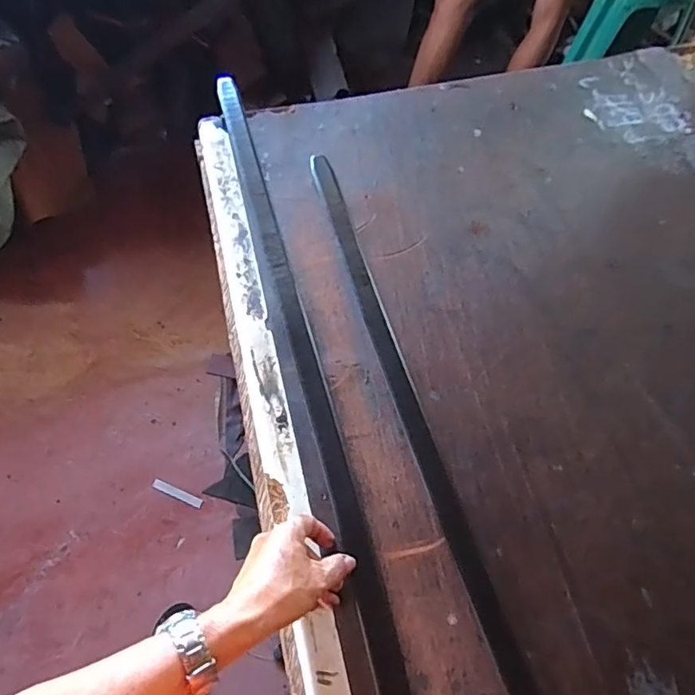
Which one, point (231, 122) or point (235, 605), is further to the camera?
point (231, 122)

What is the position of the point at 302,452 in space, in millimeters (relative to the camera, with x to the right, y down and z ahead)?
(-50, 113, 579)

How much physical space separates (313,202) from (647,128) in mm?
485

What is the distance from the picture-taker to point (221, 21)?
1808mm

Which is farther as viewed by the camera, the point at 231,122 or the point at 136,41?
the point at 136,41

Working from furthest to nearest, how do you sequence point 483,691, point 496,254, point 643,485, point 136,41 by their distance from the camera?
1. point 136,41
2. point 496,254
3. point 643,485
4. point 483,691

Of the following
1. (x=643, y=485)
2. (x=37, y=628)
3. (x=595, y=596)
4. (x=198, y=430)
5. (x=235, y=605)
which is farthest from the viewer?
(x=198, y=430)

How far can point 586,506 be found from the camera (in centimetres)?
58.5

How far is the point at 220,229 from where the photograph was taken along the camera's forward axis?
728mm

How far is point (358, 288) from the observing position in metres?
0.690

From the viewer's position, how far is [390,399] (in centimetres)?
62.0

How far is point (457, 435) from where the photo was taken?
1.986 ft

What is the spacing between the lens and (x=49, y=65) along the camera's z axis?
1.632 metres

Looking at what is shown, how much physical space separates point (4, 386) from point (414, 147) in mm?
1276

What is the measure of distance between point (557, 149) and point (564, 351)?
313 millimetres

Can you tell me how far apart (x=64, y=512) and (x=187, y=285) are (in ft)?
2.467

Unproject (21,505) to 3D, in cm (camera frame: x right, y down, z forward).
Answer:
(-83.0, 40.2, 128.2)

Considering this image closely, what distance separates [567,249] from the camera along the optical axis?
0.738 metres

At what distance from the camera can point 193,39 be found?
1.797 m

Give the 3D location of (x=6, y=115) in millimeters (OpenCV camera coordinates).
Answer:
(-938, -632, 1479)

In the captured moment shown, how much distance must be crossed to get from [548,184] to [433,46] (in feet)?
3.463

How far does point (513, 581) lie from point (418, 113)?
0.636 metres

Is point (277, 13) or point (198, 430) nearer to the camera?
point (198, 430)
